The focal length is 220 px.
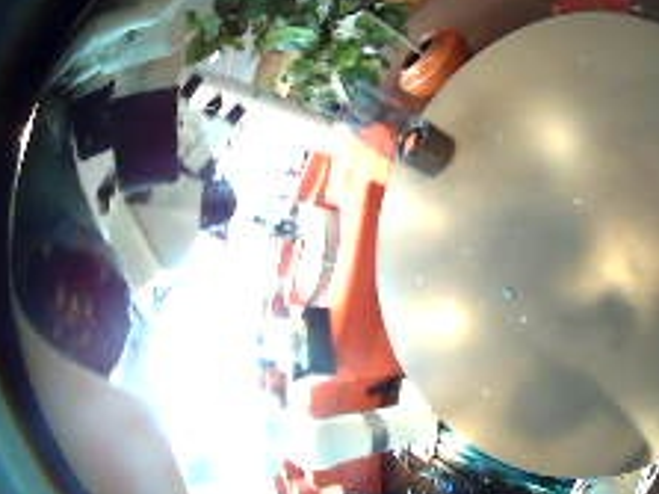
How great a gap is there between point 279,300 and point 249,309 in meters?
1.24

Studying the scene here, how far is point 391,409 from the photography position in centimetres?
42.7

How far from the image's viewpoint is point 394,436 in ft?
1.19

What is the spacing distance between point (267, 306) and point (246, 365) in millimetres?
1364

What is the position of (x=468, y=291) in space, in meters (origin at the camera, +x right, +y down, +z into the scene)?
(0.230, 0.079, 0.321)

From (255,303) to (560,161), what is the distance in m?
5.58

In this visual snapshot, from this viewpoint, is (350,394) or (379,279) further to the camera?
(350,394)

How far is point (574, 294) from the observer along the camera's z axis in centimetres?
15.4

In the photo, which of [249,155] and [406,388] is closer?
[406,388]

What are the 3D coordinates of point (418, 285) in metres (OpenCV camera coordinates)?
(0.187, 0.085, 0.449)

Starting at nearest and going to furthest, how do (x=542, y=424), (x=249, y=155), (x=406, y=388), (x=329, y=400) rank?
1. (x=542, y=424)
2. (x=406, y=388)
3. (x=329, y=400)
4. (x=249, y=155)

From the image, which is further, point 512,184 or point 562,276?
point 512,184

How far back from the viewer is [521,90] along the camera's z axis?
0.26m

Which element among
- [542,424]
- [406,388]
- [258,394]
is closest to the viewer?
[542,424]

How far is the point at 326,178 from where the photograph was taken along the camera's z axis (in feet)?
10.62

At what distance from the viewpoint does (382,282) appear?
1.923ft

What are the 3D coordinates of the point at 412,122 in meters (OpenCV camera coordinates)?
(0.157, -0.264, 0.403)

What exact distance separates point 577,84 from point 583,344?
1.351 ft

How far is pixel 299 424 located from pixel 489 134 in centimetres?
68.4

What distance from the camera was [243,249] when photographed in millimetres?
5210

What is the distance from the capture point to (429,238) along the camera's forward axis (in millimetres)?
442

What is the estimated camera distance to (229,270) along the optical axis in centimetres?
501.2

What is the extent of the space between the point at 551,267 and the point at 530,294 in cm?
4.9
